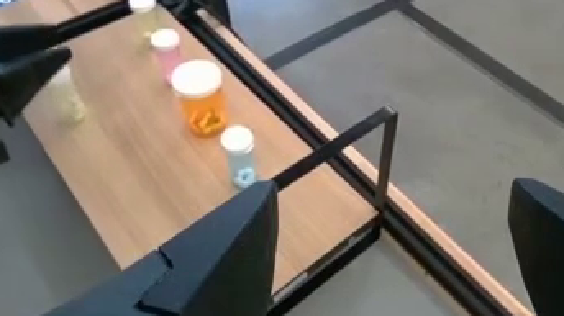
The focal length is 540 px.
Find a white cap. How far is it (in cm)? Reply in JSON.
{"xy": [197, 74], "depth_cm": 49.2}
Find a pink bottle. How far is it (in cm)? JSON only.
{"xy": [164, 38], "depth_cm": 56.3}
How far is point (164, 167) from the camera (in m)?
0.497
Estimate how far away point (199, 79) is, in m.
0.487
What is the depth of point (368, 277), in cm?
47.8
